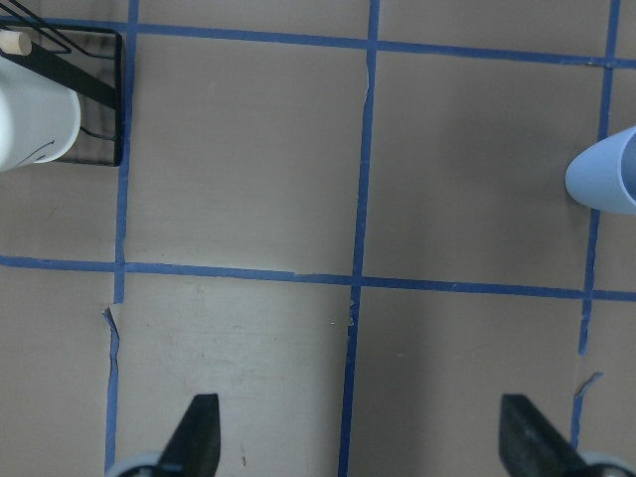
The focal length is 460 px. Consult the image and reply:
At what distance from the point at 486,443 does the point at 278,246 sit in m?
0.300

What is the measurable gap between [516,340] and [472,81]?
0.883 ft

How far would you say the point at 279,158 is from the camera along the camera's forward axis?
46.6cm

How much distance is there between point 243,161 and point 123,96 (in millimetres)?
135

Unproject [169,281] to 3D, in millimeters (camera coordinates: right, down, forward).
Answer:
(-154, 42, 470)

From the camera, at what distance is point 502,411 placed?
0.145 meters

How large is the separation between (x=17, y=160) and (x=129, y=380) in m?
0.246

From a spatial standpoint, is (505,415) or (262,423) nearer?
(505,415)

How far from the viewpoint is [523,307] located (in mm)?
477

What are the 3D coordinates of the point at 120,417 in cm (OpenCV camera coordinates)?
(-20.6, 18.3, 47.5)

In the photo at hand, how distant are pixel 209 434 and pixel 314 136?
371 millimetres

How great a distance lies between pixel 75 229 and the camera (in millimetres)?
466

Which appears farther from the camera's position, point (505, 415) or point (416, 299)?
point (416, 299)

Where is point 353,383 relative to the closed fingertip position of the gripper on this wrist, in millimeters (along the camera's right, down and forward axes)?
(21, 91, 317)

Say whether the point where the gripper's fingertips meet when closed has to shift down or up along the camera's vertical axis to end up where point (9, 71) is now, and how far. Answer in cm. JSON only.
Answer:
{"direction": "up", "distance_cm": 17.4}

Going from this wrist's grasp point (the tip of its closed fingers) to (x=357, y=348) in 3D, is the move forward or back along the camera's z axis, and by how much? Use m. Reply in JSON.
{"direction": "forward", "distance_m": 0.316}

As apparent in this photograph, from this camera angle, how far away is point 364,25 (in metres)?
0.462

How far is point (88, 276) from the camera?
46.8 centimetres

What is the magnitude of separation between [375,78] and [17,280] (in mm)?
417

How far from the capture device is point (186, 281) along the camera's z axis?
0.470m

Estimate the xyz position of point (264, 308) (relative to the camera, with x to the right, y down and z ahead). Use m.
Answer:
(-0.057, 0.070, 0.473)

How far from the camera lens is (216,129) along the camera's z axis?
464 millimetres

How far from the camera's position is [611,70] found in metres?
0.468

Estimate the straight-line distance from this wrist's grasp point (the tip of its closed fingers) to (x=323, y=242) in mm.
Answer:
316

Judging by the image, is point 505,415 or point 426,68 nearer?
point 505,415
